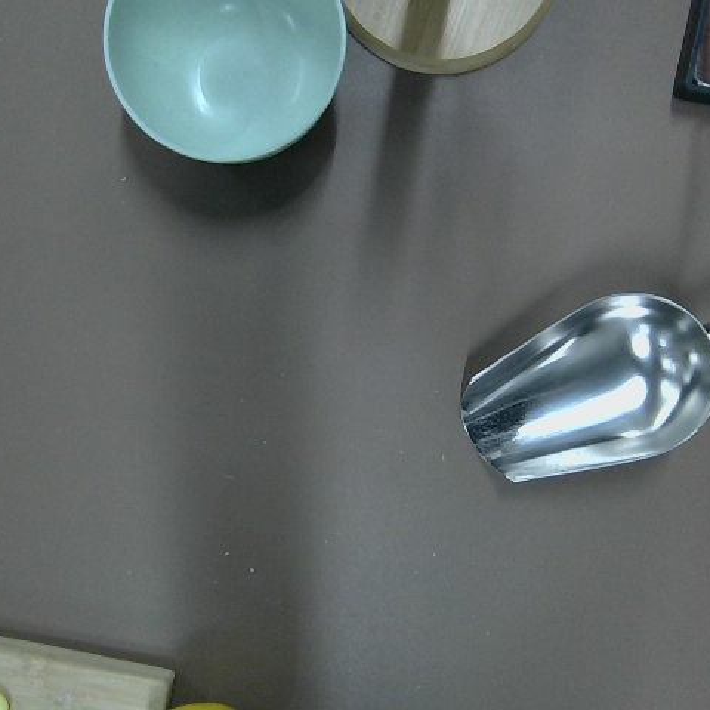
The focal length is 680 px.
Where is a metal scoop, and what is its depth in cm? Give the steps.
Position in the image: (616, 383)
Endpoints: (637, 295), (668, 449)
Apparent size = sqrt((668 - 637)^2 + (449 - 295)^2) = 157 px
True size ≈ 9.2 cm
Distance from the camera = focal length * true size / apparent size = 680 * 9.2 / 157 = 39.8 cm
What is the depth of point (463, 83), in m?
0.432
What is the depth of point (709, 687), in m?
0.443
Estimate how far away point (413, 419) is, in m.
0.439
